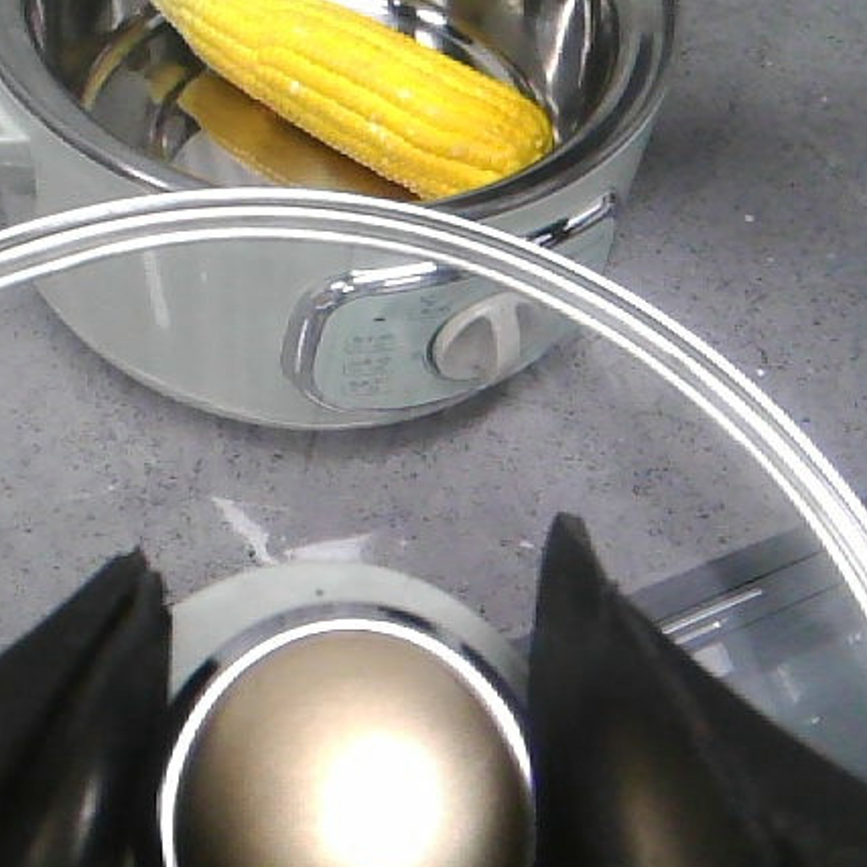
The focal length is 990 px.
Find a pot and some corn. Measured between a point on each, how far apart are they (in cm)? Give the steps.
Pot: at (360, 338), depth ~ 30.9 cm
Corn: at (415, 114), depth ~ 36.7 cm
Difference across the image ~ 8.8 cm
Depth difference = 36.7 - 30.9 = 5.8 cm
Total distance = sqrt(difference across the image**2 + depth difference**2) = sqrt(8.8**2 + 5.8**2) = 10.5 cm
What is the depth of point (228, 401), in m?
0.355
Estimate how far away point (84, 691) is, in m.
0.090
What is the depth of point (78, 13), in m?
0.379
